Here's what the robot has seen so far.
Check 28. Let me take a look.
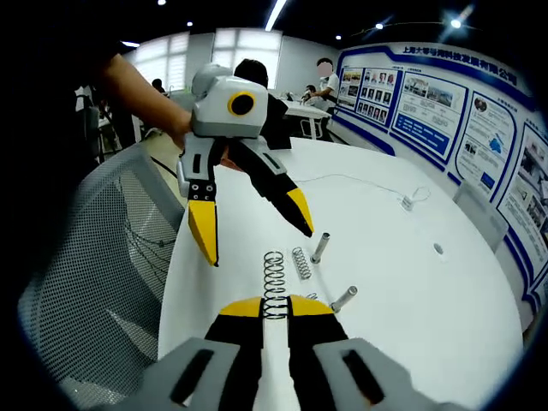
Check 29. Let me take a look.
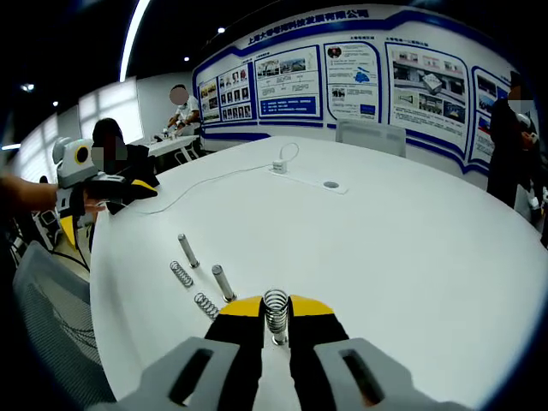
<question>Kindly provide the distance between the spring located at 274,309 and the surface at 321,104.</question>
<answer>about 235.5cm</answer>
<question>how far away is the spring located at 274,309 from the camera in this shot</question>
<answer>about 10.8cm</answer>
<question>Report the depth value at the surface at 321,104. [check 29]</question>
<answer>about 191.1cm</answer>
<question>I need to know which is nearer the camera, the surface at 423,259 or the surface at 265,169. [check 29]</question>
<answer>the surface at 423,259</answer>
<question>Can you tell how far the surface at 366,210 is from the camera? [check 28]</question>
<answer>about 40.7cm</answer>
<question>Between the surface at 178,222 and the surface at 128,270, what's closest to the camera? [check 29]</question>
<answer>the surface at 128,270</answer>
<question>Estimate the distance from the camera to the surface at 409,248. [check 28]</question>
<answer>about 31.8cm</answer>
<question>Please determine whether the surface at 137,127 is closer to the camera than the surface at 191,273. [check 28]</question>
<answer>no</answer>
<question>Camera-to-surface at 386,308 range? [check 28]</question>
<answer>about 21.1cm</answer>
